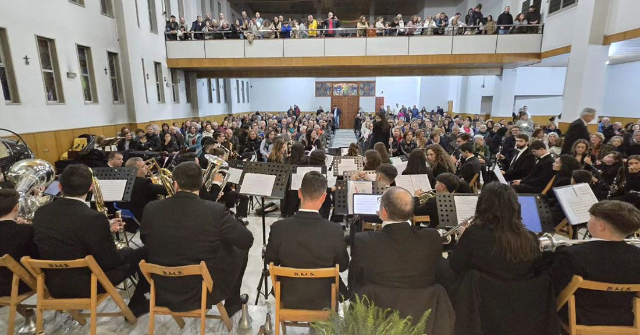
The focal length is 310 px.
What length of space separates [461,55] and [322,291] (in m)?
11.8

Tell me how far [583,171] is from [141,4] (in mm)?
12914

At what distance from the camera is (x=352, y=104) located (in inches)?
892

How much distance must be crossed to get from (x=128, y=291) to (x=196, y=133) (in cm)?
698

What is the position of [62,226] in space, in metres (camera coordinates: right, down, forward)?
(-1.80, 0.41, 2.18)

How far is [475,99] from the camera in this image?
1706 centimetres

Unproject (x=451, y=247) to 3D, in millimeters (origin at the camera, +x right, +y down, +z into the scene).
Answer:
(1397, 851, 3311)

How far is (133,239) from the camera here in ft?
14.9

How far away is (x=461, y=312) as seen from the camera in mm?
2018

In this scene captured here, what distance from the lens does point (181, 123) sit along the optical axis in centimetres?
1373

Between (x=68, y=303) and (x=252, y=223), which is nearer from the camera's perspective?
(x=68, y=303)

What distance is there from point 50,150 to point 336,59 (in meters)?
9.23

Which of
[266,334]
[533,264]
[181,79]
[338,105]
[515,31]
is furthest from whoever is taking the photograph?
[338,105]

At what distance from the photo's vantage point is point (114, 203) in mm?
3887

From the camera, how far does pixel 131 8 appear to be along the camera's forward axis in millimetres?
10227

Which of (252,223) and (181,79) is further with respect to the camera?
(181,79)

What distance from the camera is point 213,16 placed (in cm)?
1694

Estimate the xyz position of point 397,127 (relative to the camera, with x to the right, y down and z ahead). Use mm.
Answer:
(1868, -965, 7508)

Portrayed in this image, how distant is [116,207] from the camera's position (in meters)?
3.92

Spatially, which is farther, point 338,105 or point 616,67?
point 338,105

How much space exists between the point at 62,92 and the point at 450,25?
1219cm

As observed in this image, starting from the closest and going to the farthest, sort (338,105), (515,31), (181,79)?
(515,31) → (181,79) → (338,105)

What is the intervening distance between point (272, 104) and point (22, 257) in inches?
895
